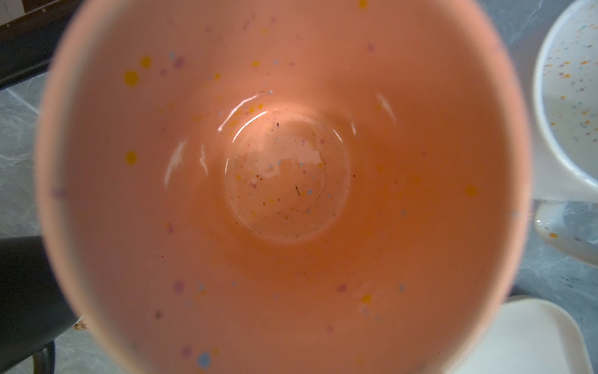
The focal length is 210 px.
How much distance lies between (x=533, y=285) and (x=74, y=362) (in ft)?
1.399

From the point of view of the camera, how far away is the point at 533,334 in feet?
0.563

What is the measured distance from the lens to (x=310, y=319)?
0.072 metres

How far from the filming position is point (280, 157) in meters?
0.119

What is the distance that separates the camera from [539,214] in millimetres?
176

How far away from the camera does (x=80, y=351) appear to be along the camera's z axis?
20.6 cm

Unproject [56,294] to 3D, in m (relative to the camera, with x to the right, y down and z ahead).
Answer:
(-0.161, 0.071, 0.143)

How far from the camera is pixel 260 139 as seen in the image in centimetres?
11.9

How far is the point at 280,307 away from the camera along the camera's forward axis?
0.259 ft

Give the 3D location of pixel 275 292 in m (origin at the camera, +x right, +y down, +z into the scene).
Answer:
(-0.006, 0.042, 0.086)

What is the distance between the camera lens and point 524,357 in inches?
6.77

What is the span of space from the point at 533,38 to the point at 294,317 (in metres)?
0.283

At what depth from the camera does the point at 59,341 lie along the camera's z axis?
0.208 m

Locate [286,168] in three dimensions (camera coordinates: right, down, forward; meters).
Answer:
(-0.003, -0.008, 0.119)
